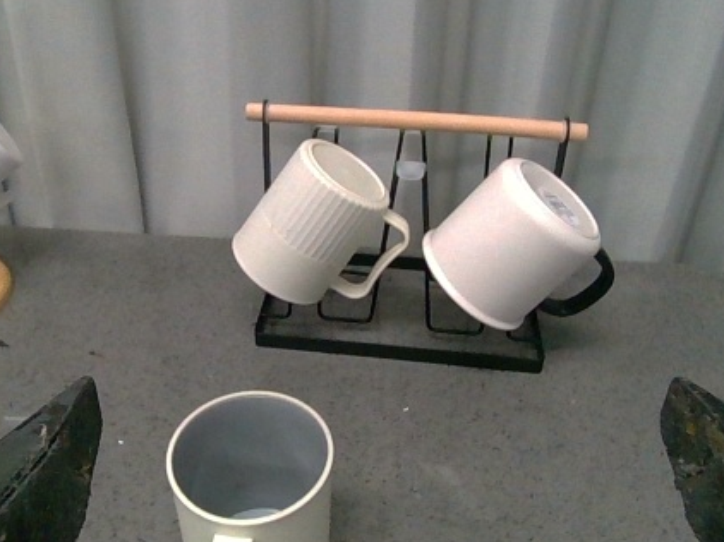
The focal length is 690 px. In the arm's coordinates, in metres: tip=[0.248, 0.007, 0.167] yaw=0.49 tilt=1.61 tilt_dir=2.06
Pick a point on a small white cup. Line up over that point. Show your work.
Small white cup: pixel (251, 455)
Where the gripper would land: below the picture
Offset right in the picture ≈ -0.049 m
Offset up in the picture ≈ 0.210 m
Picture right, in the arm's axes = (cos(yaw), sin(yaw)) = (cos(0.49), sin(0.49)) = (0.882, 0.471)
Picture up, in the arm's axes = (-sin(yaw), cos(yaw)) = (-0.471, 0.882)
Move = offset right × picture right + offset up × picture up = -0.049 × (0.882, 0.471) + 0.210 × (-0.471, 0.882) = (-0.142, 0.162) m
Target = tip + move = (0.248, 0.007) + (-0.142, 0.162) = (0.106, 0.169) m
Length of the move = √((-0.142)² + 0.162²) = 0.215 m
Lined up to begin with (within 0.02 m)? 0.215 ≥ 0.02, so no
